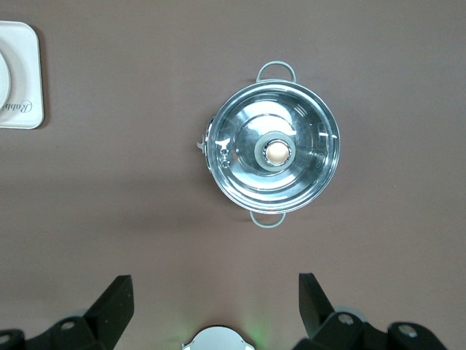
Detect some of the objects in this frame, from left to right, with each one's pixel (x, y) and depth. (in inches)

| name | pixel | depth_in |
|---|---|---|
| white kitchen scale | [21, 99] | 24.4 |
| silver pot | [272, 148] | 18.2 |

